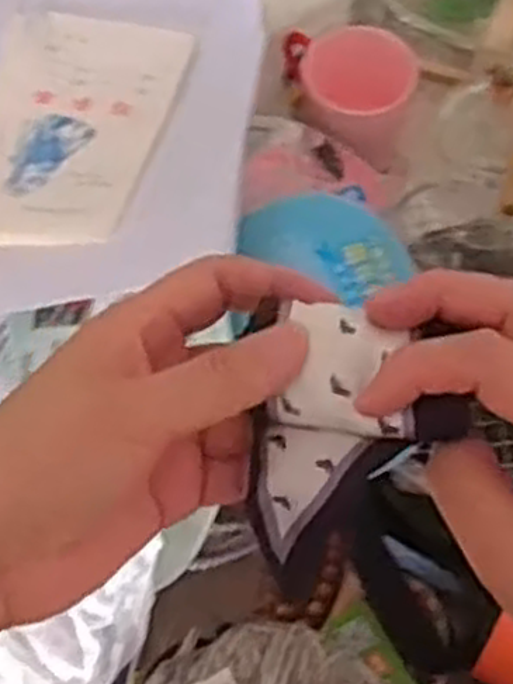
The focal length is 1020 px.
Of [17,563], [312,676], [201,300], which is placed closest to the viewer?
[17,563]

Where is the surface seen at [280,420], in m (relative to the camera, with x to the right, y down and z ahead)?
(0.008, 0.024, 0.315)

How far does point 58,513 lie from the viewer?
0.29 m

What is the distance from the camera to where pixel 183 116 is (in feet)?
2.33

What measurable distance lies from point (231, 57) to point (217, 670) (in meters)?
0.42

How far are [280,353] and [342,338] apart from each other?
0.02 meters

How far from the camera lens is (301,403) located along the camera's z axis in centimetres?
31.2

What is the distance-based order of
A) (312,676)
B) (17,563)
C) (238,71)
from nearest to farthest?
(17,563), (312,676), (238,71)

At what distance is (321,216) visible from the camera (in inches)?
26.60

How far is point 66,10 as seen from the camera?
77.9 centimetres

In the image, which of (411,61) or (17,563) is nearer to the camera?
(17,563)

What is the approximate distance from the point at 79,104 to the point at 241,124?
12.0cm

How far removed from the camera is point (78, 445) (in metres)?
0.29

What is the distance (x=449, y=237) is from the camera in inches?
25.75

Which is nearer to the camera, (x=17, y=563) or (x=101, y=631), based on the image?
(x=17, y=563)

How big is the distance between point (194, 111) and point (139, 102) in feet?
0.14

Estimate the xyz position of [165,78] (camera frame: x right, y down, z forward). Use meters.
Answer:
(-0.064, -0.186, 0.736)

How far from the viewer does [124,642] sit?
2.019 feet

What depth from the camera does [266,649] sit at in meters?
0.58

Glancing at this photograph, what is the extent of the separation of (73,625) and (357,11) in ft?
1.88

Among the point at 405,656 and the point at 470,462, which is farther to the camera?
the point at 405,656

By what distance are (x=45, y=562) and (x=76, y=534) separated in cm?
1.2

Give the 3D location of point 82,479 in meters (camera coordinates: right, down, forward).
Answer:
(-0.049, 0.039, 0.290)
